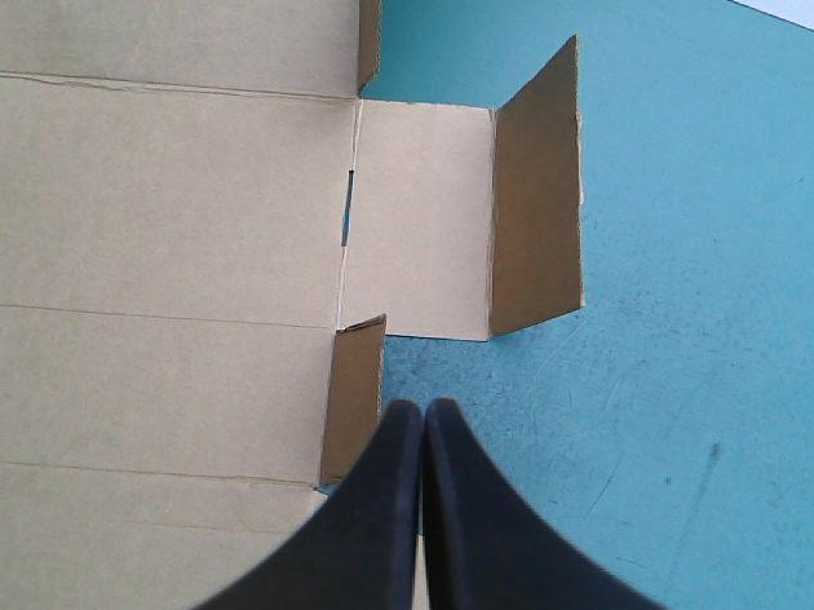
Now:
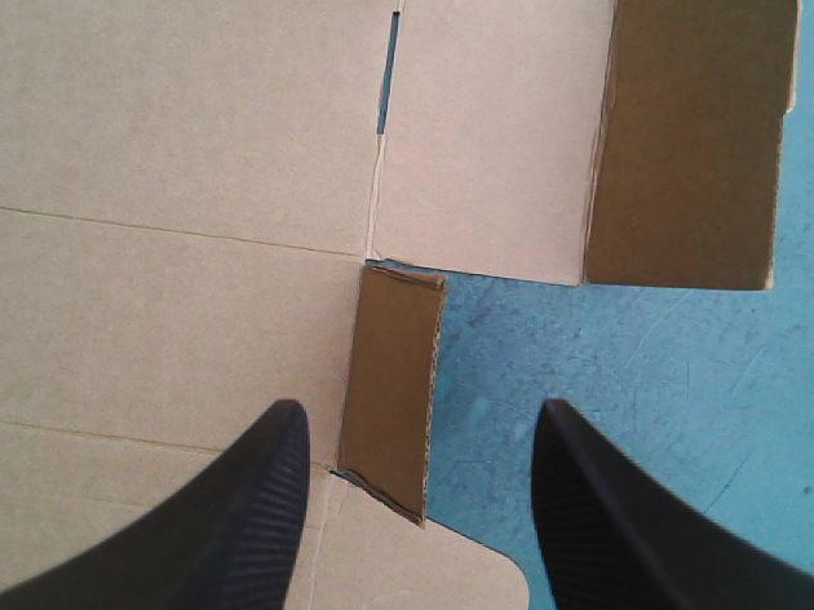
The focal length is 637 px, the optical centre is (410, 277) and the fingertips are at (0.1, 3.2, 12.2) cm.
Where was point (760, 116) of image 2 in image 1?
[569, 210]
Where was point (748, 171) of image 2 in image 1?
[566, 242]
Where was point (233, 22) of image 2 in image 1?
[242, 182]
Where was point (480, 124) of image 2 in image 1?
[411, 237]
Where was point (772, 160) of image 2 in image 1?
[576, 232]
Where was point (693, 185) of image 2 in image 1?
[540, 258]
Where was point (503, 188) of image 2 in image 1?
[429, 277]
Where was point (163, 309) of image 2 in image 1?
[190, 375]
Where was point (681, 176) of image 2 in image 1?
[534, 254]
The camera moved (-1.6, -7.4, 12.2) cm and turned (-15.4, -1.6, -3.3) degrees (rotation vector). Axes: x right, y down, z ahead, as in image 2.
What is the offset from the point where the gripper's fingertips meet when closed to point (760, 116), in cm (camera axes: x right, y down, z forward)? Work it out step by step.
In image 1: (569, 210)
Lens distortion: small
Without the rotation = (569, 210) rotated by (15.4, 1.6, 3.3) degrees = (608, 37)
Disparity in x = 608 - 760 = -152 px
Pixels from centre = 608 - 410 = 198 px
Depth = (focal length * move right - pixels from centre * move ahead) / disparity = (637 * (-1.6) - 198 * 12.2) / (-152) = (-1019.2 - 2415.6) / (-152) = -3434.8 / (-152) = 22.6 cm
Right of the camera ~ 12.3 cm
Down from the camera ~ -5.6 cm
From the fingertips = (right, down, depth) - fingertips = (12.3, -5.6, 22.6) - (0.1, 3.2, 12.2) = (12.2, -8.8, 10.4) cm
Is that point where the fingertips would close? no
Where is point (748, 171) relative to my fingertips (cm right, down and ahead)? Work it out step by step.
In image 1: (566, 242)
Lens distortion: small
Without the rotation = (566, 242) rotated by (15.4, 1.6, 3.3) degrees = (601, 73)
Disparity in x = 601 - 748 = -147 px
Pixels from centre = 601 - 410 = 191 px
Depth = (focal length * move right - pixels from centre * move ahead) / disparity = (637 * (-1.6) - 191 * 12.2) / (-147) = (-1019.2 - 2330.2) / (-147) = -3349.4 / (-147) = 22.8 cm
Right of the camera = (x - centre x) * depth / focal length = (748 - 410) * 22.8 / 637 = 12.1 cm
Down from the camera = (y - centre y) * depth / focal length = (171 - 277) * 22.8 / 637 = -3.8 cm
From the fingertips = (right, down, depth) - fingertips = (12.1, -3.8, 22.8) - (0.1, 3.2, 12.2) = (12.0, -7.0, 10.6) cm
Is that point where the fingertips would close? no
